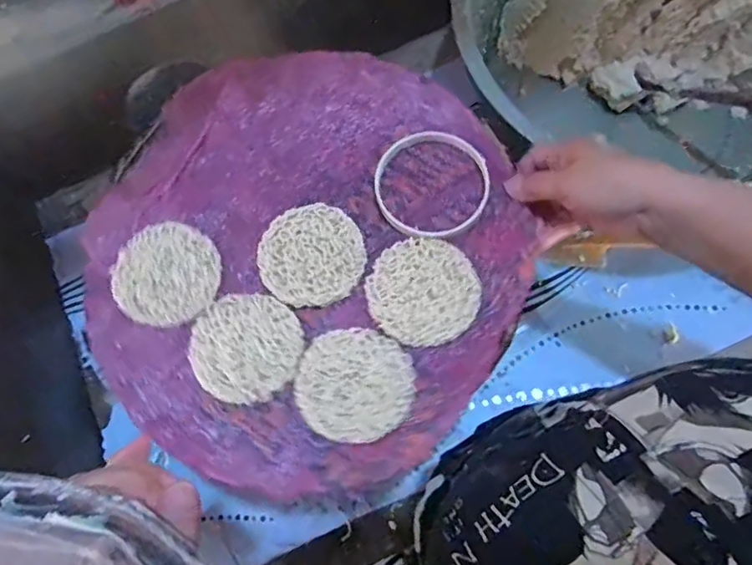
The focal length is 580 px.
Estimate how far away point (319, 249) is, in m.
0.439
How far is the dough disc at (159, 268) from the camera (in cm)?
44.7
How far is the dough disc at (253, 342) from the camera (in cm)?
42.2
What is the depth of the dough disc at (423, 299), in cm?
42.5
